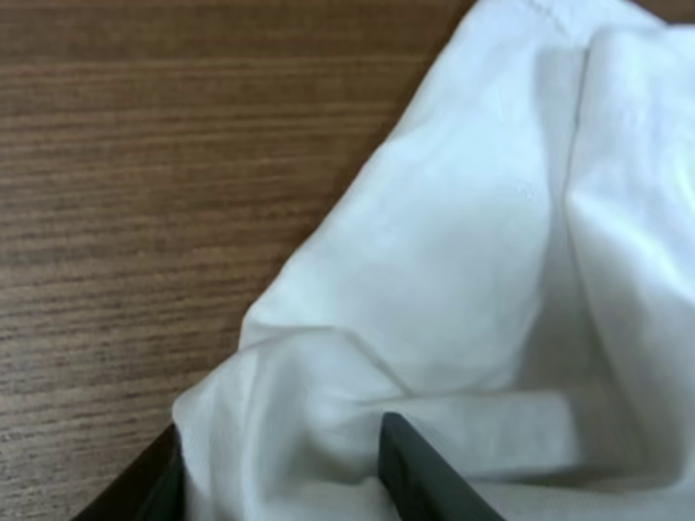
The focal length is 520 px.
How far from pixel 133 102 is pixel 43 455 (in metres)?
0.078

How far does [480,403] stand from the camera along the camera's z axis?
0.109m

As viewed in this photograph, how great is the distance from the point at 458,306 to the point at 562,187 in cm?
4.0

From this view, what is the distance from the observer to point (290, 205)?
11.7 cm

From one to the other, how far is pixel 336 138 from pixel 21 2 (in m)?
0.082

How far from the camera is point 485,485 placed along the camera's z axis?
10.5 centimetres

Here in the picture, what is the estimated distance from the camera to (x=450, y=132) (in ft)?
0.405

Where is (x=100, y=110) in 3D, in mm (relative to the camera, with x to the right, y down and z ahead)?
(-57, -35, 112)

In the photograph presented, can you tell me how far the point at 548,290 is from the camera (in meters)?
0.120

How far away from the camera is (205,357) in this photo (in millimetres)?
106

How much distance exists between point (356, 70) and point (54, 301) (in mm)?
89

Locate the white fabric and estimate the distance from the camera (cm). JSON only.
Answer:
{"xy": [502, 271], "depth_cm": 11.9}

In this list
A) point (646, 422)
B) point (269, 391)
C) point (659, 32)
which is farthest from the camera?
point (659, 32)

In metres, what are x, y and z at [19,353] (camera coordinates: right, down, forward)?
(-0.066, 0.019, 0.097)

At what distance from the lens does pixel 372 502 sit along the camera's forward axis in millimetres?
92

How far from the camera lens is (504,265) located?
119 mm

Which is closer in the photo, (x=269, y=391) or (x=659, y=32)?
(x=269, y=391)

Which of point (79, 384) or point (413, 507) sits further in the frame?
point (79, 384)
